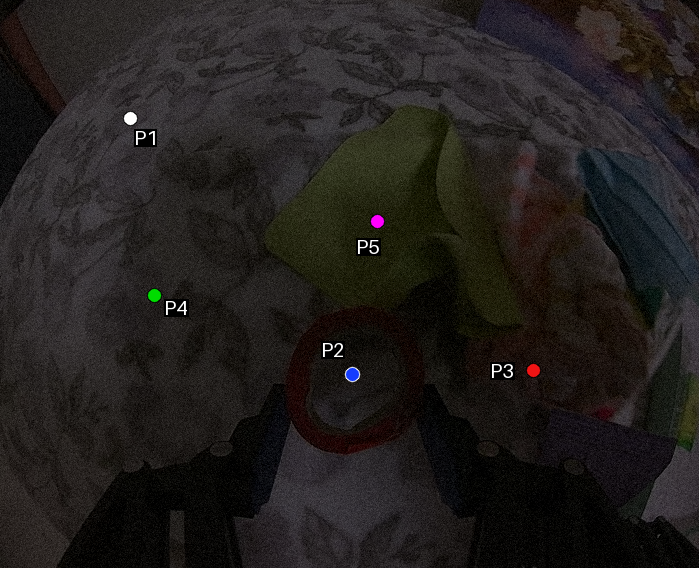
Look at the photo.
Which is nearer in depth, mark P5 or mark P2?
mark P2
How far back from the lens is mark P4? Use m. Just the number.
0.153
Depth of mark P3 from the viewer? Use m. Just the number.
0.124
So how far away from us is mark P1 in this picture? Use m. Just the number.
0.203
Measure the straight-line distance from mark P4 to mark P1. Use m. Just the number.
0.199
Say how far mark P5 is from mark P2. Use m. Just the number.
0.083
